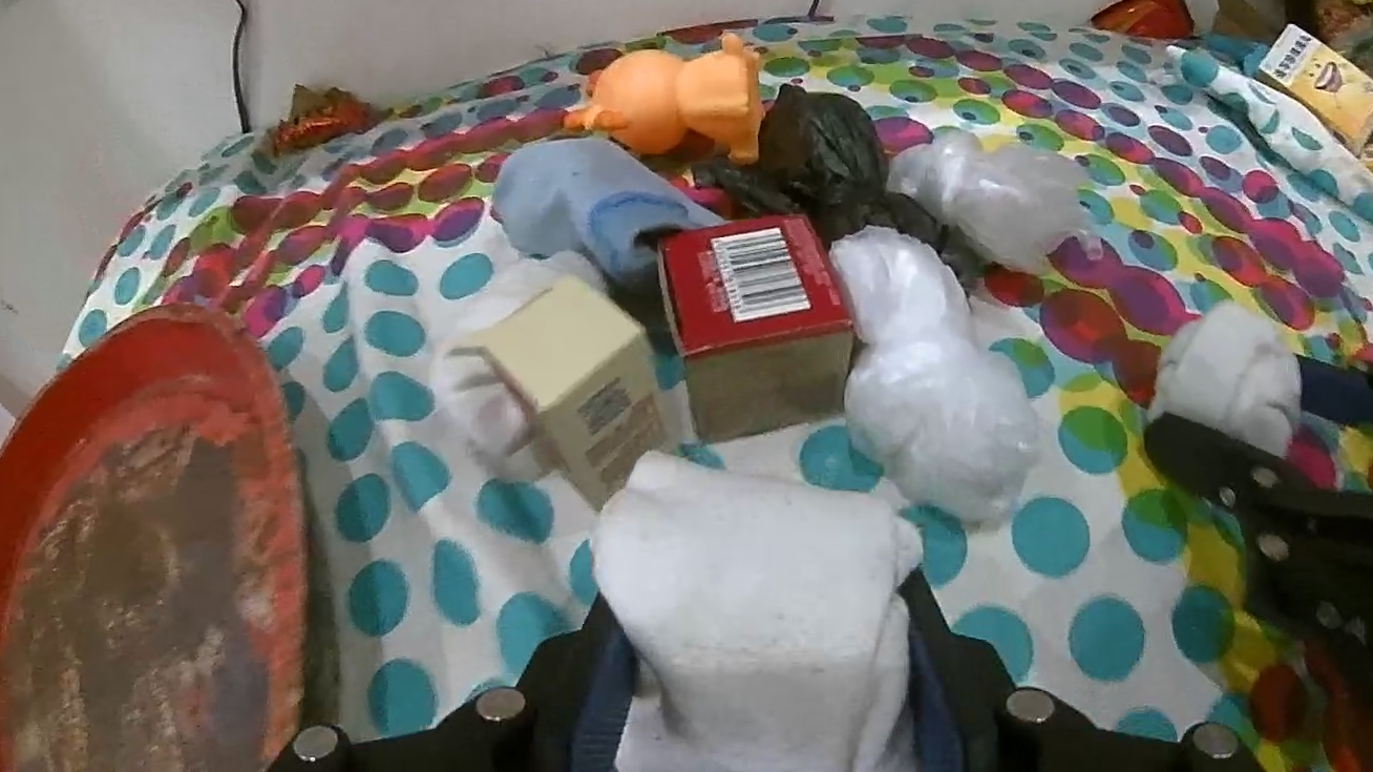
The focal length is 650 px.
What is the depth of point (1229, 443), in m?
0.141
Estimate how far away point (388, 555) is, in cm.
17.0
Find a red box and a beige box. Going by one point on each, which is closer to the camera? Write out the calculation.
Red box: pixel (754, 301), depth ~ 16.0 cm
Beige box: pixel (578, 362), depth ~ 13.0 cm
Depths: 13.0 < 16.0
Closer: beige box
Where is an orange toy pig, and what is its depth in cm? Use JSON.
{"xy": [649, 97], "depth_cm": 23.6}
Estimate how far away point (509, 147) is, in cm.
28.1
